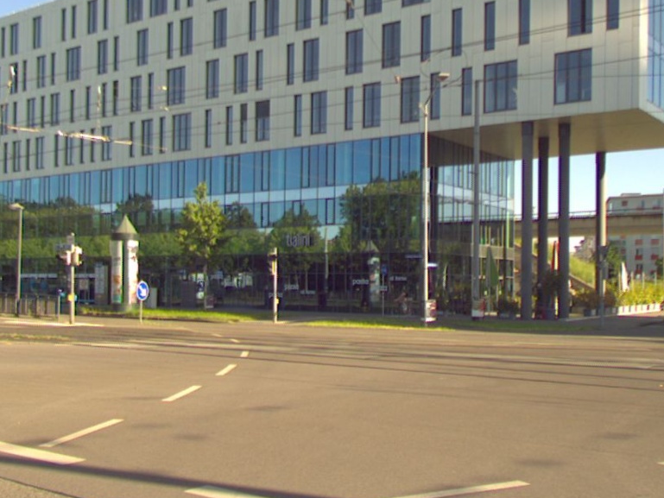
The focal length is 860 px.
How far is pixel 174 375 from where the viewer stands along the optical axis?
1334cm

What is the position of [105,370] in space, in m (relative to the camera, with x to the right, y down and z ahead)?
(-3.84, 2.00, 14.30)

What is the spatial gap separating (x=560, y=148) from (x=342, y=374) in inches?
1497

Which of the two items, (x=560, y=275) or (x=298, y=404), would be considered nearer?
(x=298, y=404)

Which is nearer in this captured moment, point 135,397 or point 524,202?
point 135,397

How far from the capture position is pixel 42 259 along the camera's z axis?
72394 millimetres

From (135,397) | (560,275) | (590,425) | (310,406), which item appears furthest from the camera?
(560,275)

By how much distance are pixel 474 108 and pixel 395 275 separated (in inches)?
418

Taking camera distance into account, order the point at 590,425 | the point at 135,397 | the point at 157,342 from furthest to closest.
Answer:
the point at 157,342 > the point at 135,397 > the point at 590,425

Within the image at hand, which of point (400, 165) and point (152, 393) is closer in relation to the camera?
point (152, 393)

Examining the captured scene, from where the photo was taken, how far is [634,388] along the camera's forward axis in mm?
12575

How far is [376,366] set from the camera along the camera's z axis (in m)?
15.2

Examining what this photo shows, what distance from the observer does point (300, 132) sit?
5693 cm

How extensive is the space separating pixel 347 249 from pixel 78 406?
44802 mm

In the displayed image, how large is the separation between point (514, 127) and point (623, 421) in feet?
137

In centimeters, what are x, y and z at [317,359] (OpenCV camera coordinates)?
(-29, 206, 1658)

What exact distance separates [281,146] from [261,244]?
6.61 metres

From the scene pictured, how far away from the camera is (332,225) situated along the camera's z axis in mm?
55391

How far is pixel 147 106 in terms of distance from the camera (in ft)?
216

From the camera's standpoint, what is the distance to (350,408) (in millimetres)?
10126

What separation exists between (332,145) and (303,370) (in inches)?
1674

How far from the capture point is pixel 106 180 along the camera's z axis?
68083 millimetres

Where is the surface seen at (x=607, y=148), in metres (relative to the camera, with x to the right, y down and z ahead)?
(17.59, -6.23, 57.14)
